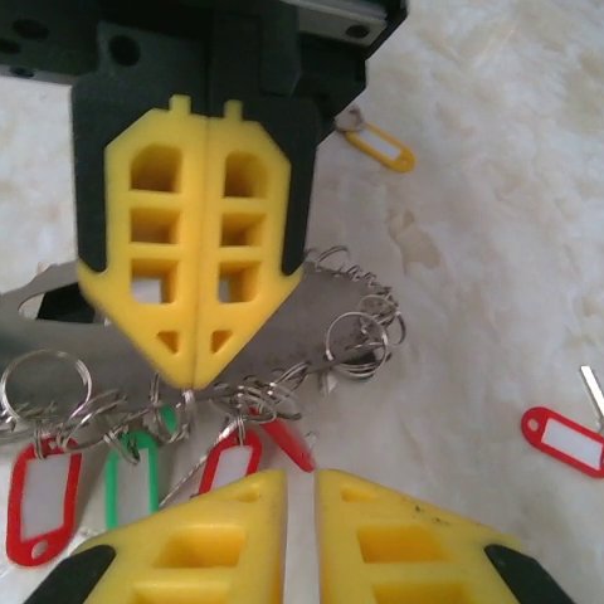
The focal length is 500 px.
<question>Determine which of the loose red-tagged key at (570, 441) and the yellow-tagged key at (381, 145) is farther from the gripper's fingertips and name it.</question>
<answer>The yellow-tagged key.</answer>
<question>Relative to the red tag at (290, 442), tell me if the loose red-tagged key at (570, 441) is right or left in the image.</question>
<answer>Right.</answer>
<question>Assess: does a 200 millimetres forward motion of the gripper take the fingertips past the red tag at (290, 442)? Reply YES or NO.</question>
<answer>YES.</answer>
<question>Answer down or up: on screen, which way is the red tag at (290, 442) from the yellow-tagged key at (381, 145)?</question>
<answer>Down.</answer>
